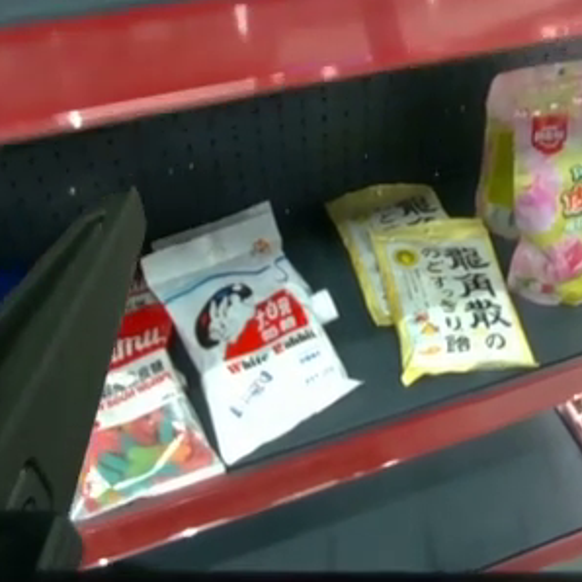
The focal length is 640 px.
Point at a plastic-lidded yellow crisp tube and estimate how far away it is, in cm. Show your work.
Position in the image: (457, 325)
Endpoints: (391, 312), (504, 289)
Apparent span = sqrt((504 - 391)**2 + (312 - 289)**2) = 115 px
True span ~ 12.3 cm
Distance = focal length * true span / apparent span = 640 * 12.3 / 115 = 68.5 cm
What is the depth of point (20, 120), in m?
0.25
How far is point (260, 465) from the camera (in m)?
0.56
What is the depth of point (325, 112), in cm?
69.1
